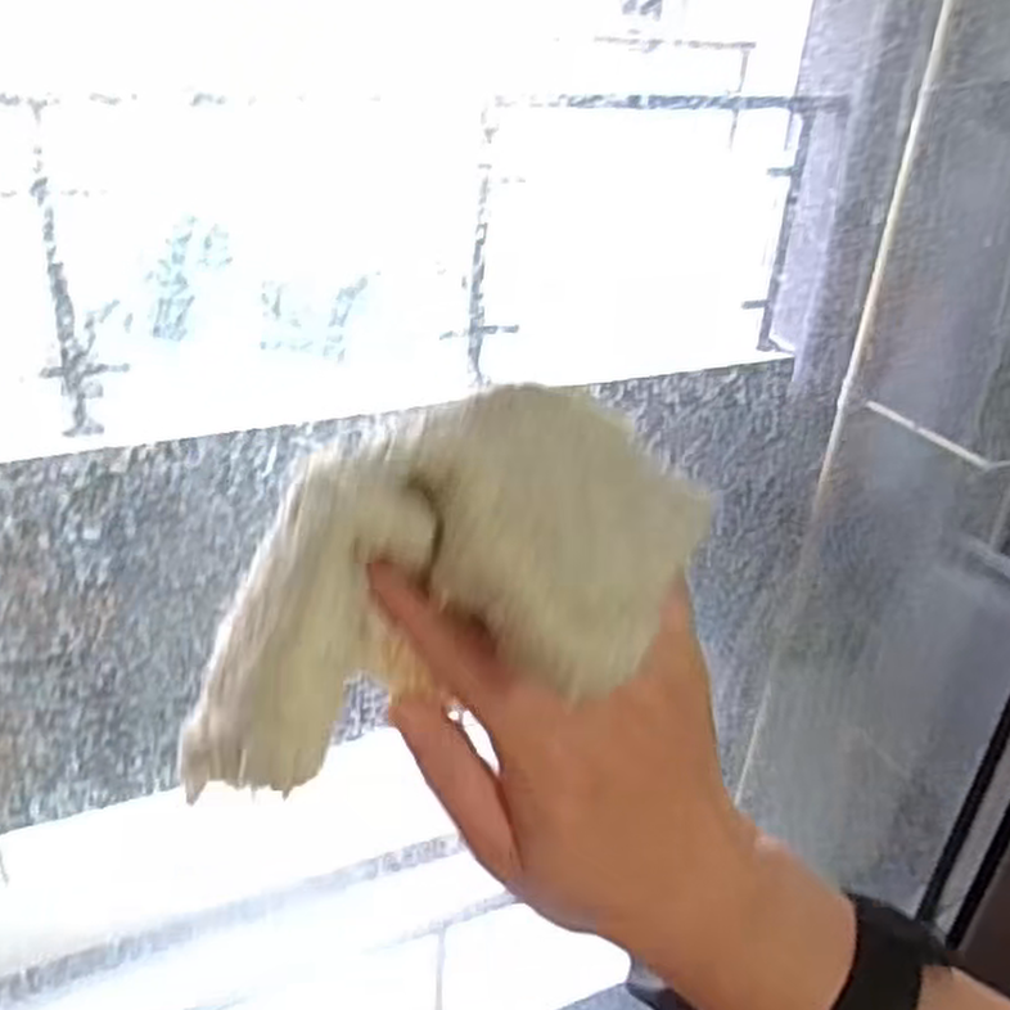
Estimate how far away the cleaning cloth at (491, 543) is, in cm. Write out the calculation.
Edge pixels: (206, 667), (713, 509)
True span ≈ 12.2 cm
Apparent span = √((713 - 206)² + (667 - 509)²) = 531 px
Focal length ≈ 980 px
Depth = focal length · true span / apparent span = 980 · 12.2 / 531 = 22.5 cm
